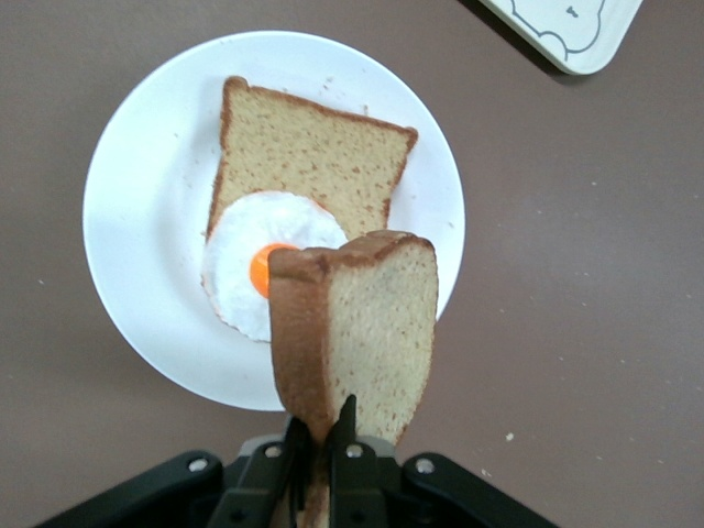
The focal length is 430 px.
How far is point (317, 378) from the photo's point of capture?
120 mm

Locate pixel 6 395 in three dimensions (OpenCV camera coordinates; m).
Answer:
(-0.209, 0.078, 0.253)

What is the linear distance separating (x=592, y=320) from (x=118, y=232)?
1.228 feet

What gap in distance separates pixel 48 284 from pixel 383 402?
0.22 metres

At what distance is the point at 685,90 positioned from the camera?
36.7 cm

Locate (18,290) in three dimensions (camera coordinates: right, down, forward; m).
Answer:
(-0.198, 0.015, 0.247)

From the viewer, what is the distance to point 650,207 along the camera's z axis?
374 millimetres

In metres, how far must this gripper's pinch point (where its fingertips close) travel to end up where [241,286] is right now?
0.10

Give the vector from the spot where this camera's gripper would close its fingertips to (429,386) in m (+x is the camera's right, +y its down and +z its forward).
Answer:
(0.070, 0.036, 0.172)

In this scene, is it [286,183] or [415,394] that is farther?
[286,183]

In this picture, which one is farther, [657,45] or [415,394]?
[657,45]

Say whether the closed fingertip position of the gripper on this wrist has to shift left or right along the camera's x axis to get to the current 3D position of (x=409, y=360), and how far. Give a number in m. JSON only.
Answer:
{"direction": "right", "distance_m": 0.034}

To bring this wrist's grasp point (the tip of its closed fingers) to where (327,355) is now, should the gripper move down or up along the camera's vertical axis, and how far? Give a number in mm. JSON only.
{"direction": "up", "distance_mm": 35}

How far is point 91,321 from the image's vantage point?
261 millimetres

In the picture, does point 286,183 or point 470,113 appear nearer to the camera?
point 286,183

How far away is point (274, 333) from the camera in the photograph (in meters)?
0.12

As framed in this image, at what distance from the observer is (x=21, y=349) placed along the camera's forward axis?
25.2 centimetres

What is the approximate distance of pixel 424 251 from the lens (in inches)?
7.05

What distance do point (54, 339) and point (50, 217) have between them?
74mm

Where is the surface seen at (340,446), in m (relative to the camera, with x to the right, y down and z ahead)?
(-0.004, 0.051, 0.121)

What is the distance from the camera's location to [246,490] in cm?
9.7

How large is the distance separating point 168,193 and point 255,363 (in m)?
0.12

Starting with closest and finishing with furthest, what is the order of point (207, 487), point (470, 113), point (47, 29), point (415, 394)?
point (207, 487)
point (415, 394)
point (47, 29)
point (470, 113)

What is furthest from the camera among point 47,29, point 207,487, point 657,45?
point 657,45

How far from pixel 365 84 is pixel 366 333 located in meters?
0.18

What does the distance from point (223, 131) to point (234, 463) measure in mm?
186

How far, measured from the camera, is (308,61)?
24.7 centimetres
